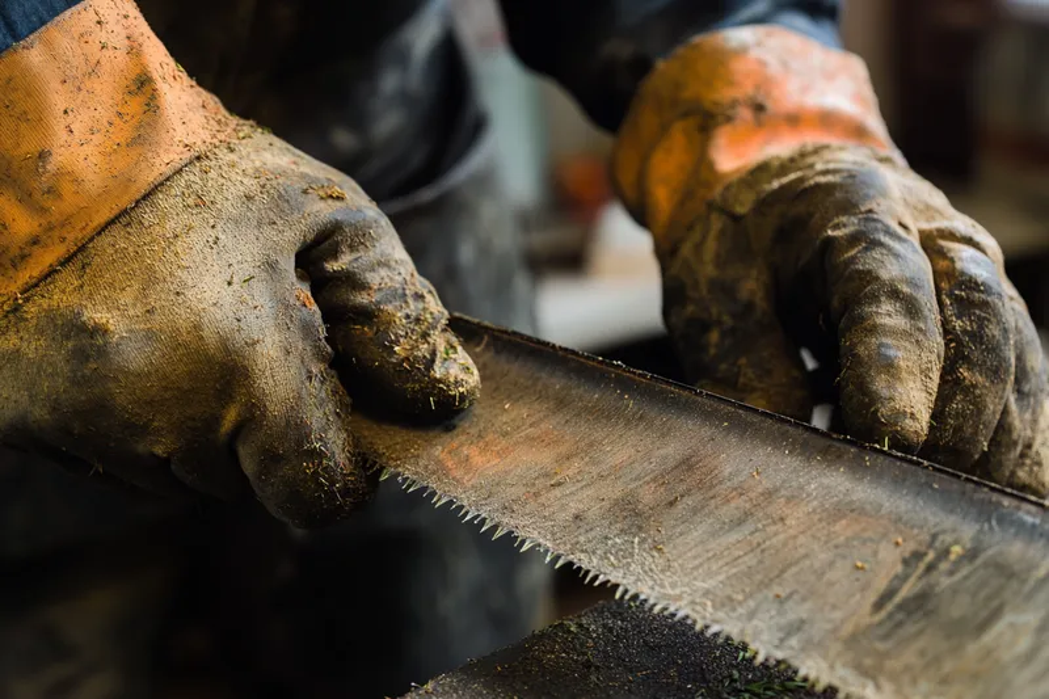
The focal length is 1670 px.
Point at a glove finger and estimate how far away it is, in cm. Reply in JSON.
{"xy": [875, 310], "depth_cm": 53.0}
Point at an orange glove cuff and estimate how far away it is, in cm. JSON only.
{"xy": [736, 118], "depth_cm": 63.8}
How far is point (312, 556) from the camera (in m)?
0.804
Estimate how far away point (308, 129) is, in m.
0.718
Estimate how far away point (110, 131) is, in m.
0.531
